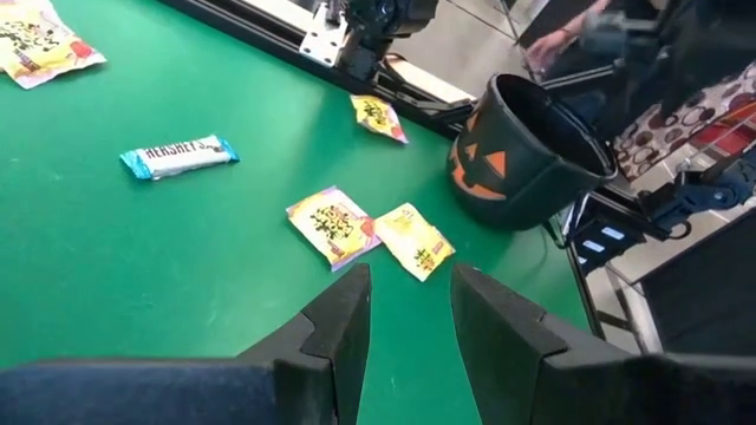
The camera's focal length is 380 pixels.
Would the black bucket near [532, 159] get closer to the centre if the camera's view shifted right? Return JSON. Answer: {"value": "yes"}
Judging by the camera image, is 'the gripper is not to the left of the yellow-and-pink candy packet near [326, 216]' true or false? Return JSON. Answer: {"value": "true"}
